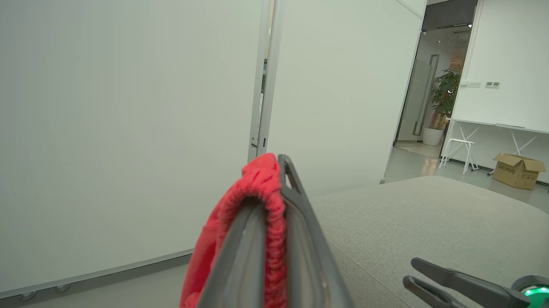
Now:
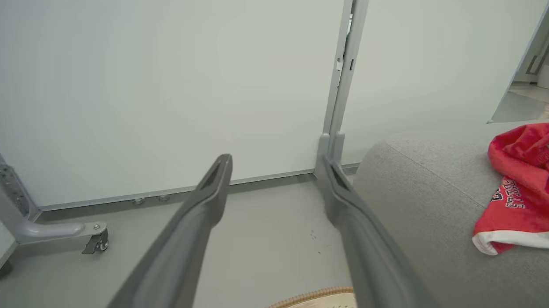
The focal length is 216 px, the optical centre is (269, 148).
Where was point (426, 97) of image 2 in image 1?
[328, 166]
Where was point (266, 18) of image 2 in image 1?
[185, 107]
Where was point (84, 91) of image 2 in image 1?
out of view
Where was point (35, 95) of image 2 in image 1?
out of view
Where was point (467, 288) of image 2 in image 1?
out of view
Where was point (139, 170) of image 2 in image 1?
[33, 258]
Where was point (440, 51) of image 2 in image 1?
[332, 131]
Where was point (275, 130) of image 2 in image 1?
[196, 203]
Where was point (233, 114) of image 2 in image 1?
[150, 191]
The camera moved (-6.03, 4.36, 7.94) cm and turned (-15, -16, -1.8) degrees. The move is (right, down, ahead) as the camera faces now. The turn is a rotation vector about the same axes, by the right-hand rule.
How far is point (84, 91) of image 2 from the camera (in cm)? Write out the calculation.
Same point in image 1: out of view, so can't triangulate
Estimated depth: about 51.7 cm
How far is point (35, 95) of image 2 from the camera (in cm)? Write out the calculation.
Same point in image 1: out of view, so can't triangulate
Estimated depth: about 48.7 cm
